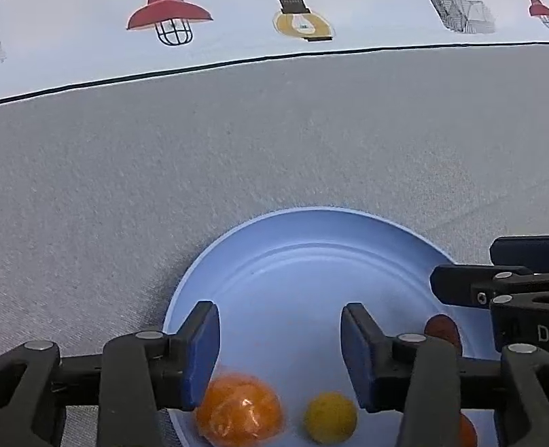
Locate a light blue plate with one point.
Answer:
(297,274)

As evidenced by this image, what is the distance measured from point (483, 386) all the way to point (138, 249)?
0.765 feet

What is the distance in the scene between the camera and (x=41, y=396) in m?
0.074

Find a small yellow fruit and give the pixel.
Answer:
[331, 417]

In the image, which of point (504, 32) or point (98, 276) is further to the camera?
point (504, 32)

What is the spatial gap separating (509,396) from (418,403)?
0.019 metres

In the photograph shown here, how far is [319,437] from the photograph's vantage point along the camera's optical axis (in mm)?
233

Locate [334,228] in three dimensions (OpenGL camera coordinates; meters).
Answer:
(0.037, -0.003, -0.312)

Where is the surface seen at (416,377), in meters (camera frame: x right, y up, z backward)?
(0.026, -0.029, -0.090)

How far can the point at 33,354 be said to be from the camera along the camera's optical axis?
3.43 inches

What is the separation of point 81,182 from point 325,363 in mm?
187

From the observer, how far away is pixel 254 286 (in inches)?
11.31

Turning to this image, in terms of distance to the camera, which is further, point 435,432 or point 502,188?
point 502,188

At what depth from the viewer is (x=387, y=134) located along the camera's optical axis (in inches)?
16.23

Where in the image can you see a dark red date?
(443, 330)

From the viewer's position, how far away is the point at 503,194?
1.313 feet

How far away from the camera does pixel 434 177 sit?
39.3cm

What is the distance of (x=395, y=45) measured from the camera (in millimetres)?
511

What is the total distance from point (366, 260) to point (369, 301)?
2.8 centimetres

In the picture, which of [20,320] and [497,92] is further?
[497,92]
